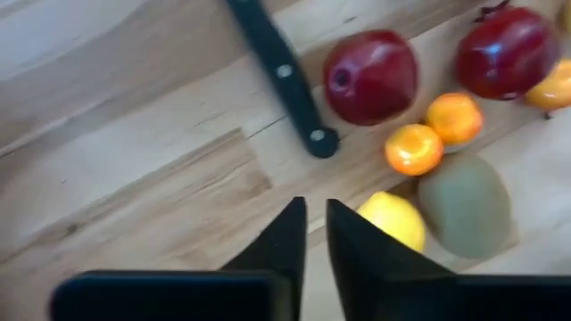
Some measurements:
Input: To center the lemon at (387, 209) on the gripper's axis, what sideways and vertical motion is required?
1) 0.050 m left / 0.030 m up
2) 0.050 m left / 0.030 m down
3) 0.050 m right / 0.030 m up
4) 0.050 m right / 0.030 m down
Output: 4) 0.050 m right / 0.030 m down
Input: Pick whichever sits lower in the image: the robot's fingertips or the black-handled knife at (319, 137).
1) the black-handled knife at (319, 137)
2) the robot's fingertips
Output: 2) the robot's fingertips
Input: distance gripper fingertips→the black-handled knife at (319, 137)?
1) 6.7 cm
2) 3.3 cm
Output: 1) 6.7 cm
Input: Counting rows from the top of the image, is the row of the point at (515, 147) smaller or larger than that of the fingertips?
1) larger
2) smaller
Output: 2) smaller
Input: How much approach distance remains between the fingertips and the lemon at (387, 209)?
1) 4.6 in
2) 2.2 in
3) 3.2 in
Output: 2) 2.2 in
